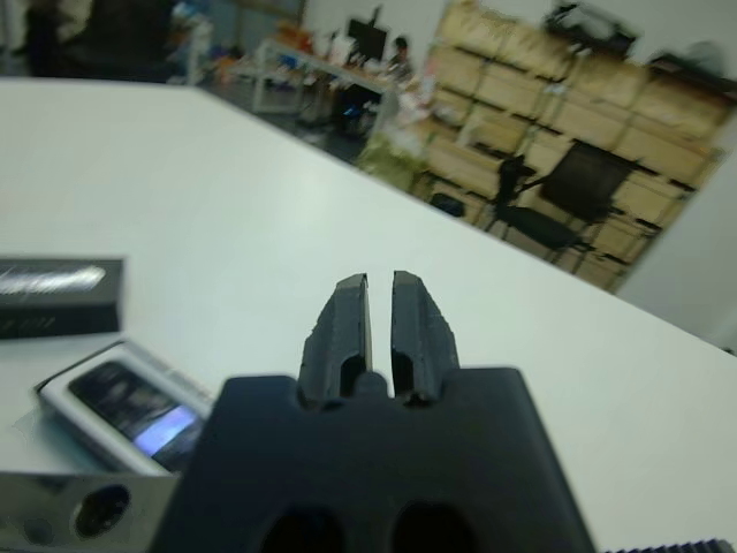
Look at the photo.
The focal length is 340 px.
nearest to cam (the spot at (51, 237)|the spot at (565, 100)):
The spot at (51, 237)
nearest to cam (the spot at (428, 65)|the spot at (113, 192)):
The spot at (113, 192)
nearest to cam (the spot at (433, 242)|the spot at (606, 226)):
The spot at (433, 242)
